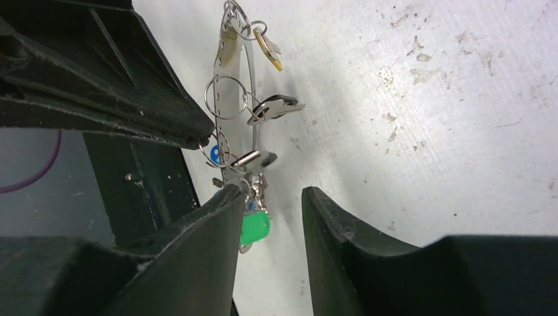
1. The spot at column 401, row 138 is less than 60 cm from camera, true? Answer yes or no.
Yes
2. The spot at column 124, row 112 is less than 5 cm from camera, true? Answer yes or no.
No
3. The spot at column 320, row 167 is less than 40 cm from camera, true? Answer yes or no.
Yes
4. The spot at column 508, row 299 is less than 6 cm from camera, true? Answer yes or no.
Yes
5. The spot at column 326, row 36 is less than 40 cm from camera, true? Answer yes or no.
Yes
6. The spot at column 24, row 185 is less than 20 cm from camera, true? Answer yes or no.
No
